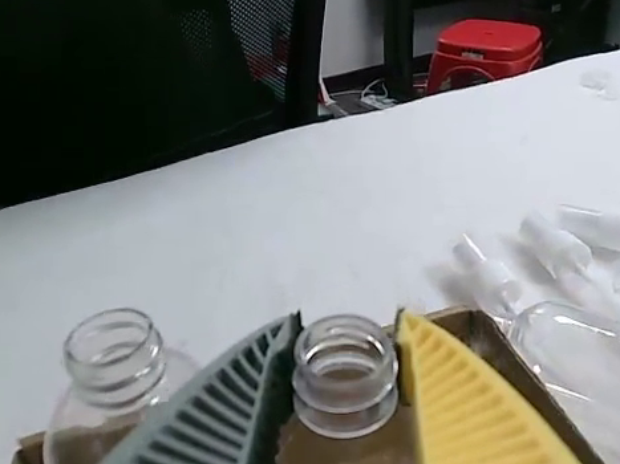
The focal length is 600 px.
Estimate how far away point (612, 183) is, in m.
0.442
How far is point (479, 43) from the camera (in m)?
1.784
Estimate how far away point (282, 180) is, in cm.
46.0
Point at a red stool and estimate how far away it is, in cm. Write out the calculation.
Pixel: (497, 51)
Opposite edges: (432, 60), (541, 37)
Size in pixels = sqrt((541 - 432)^2 + (60 - 37)^2) = 111 px
Physical size ≈ 32.5 cm
Depth = focal length * physical size / size in pixels = 600 * 32.5 / 111 = 175.7 cm
